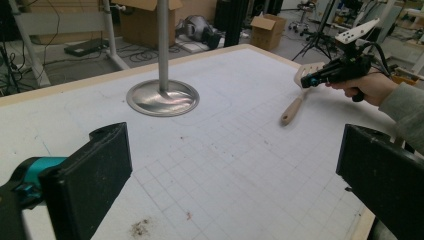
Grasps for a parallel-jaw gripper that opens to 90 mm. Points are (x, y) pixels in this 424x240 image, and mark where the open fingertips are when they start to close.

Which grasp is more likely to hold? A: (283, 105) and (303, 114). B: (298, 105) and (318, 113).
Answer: A

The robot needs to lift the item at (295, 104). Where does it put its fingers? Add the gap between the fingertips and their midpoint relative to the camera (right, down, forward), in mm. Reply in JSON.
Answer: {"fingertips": [[285, 106], [302, 113]], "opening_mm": 40, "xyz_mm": [182, -21, 477]}

